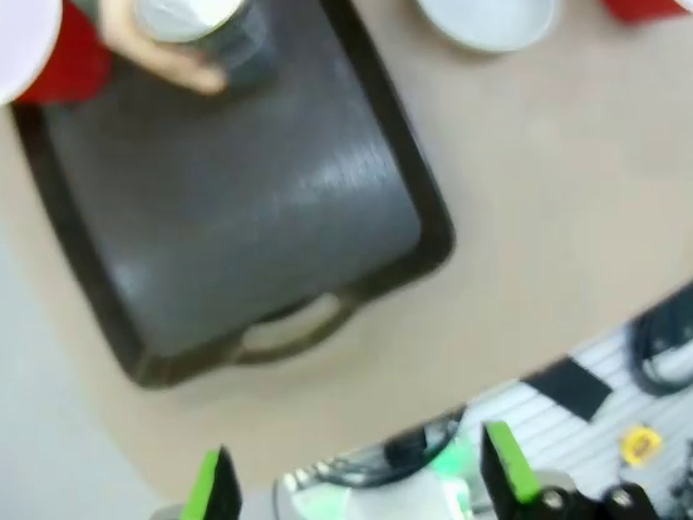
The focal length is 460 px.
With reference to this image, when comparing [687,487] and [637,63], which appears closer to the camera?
[637,63]

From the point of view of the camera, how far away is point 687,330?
0.566 m

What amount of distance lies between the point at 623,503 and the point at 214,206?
324 millimetres

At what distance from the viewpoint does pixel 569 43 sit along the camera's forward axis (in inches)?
14.32

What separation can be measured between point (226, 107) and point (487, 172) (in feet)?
0.722

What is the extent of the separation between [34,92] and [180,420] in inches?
11.46

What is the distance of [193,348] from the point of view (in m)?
0.360

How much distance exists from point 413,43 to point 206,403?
34.8cm

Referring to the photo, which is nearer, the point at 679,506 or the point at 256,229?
the point at 256,229

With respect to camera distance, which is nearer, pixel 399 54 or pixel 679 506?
pixel 399 54

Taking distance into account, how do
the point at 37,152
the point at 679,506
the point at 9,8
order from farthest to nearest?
the point at 679,506 → the point at 37,152 → the point at 9,8

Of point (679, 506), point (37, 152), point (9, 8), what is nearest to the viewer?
point (9, 8)

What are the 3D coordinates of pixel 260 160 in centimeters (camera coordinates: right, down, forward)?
(-6.5, -7.7, 33.9)

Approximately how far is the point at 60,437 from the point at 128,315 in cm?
17.4

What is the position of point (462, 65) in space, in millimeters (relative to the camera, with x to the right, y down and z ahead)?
(98, -162, 350)

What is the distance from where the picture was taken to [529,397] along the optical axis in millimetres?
576

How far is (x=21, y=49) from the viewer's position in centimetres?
21.3

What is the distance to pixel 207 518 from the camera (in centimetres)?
9.6

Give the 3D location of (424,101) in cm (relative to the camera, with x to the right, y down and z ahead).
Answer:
(6.4, -12.9, 35.1)

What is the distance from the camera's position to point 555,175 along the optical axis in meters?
0.382

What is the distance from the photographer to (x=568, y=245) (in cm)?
39.6

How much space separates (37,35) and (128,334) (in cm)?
24.8

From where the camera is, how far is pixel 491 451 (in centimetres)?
11.6
